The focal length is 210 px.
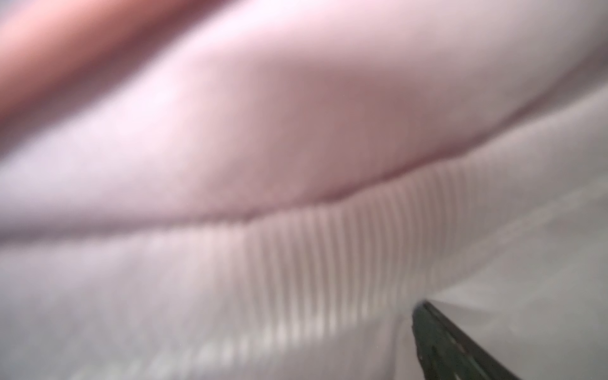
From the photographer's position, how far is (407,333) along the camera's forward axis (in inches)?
5.54

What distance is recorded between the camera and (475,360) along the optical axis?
0.196ft

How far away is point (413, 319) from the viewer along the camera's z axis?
0.300 ft

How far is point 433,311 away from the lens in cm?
8.1

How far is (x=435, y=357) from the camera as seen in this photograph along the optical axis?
75 mm

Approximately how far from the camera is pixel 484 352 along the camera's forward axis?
6.1 centimetres

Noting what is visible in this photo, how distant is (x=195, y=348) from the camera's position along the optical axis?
10.8cm

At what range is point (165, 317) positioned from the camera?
0.292 feet
